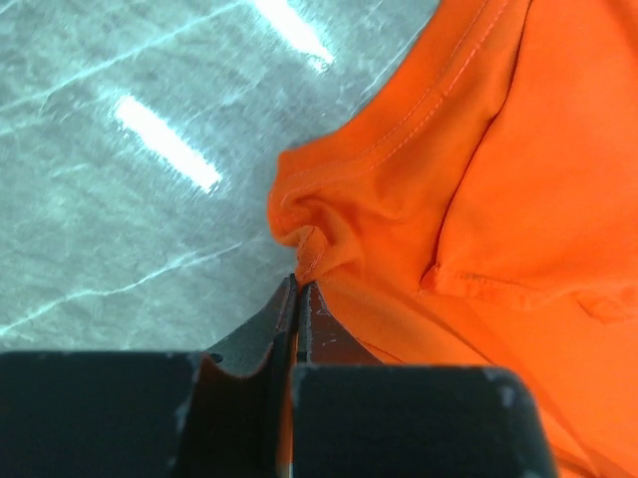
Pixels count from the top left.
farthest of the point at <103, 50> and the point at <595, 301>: point at <595, 301>
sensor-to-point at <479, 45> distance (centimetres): 18.7
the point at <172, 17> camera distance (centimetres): 17.4
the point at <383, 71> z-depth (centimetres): 19.1
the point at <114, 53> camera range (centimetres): 17.7
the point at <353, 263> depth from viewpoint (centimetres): 21.0
